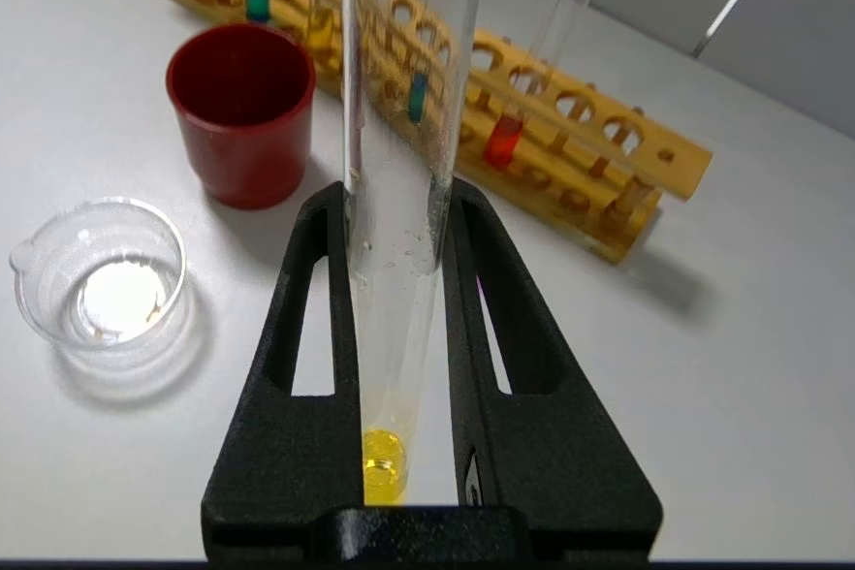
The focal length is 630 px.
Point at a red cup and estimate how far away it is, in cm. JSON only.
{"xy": [239, 79], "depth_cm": 39.1}
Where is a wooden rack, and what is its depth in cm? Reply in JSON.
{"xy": [605, 200], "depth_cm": 40.9}
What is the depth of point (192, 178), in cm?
41.7
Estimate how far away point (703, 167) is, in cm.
33.4
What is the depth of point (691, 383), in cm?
36.5
